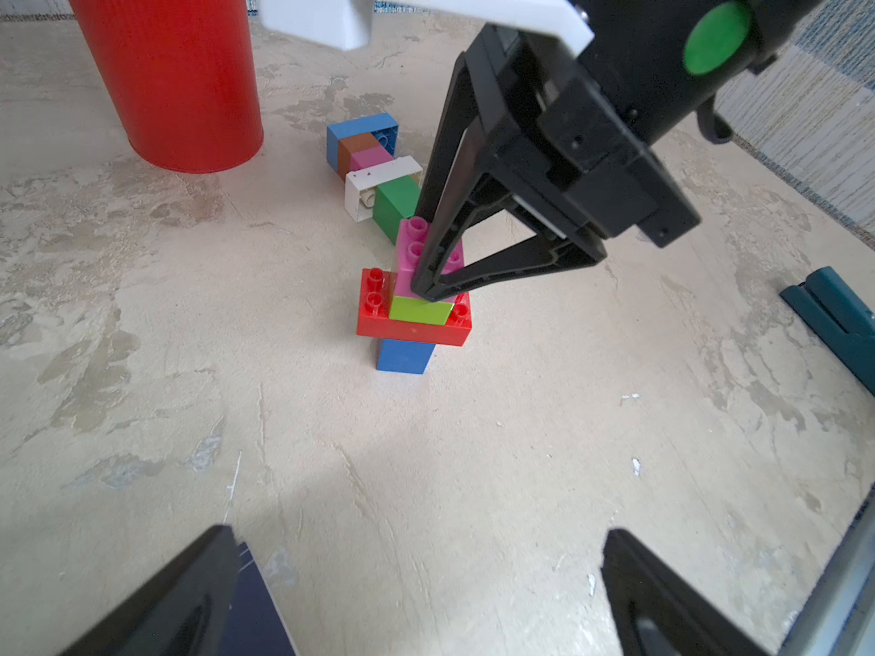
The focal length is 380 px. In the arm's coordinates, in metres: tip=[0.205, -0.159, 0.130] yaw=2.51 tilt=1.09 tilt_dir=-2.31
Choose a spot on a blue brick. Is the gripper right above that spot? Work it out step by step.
Blue brick: at (405, 356)
Spot straight below the gripper: (381, 582)
Error right in the picture ≈ 0.005 m
Error up in the picture ≈ 0.112 m
Picture right, in the arm's axes = (cos(yaw), sin(yaw)) = (cos(2.51), sin(2.51)) = (-0.807, 0.590)
Picture up, in the arm's axes = (-sin(yaw), cos(yaw)) = (-0.590, -0.807)
Move = error right × picture right + error up × picture up = 0.005 × (-0.807, 0.590) + 0.112 × (-0.590, -0.807) = (-0.070, -0.087) m
New position = tip + move = (0.205, -0.159) + (-0.070, -0.087) = (0.135, -0.246) m
Distance to move = √((-0.070)² + (-0.087)²) = 0.112 m
Lined up (within 0.02 m)? 0.112 ≥ 0.02, so no
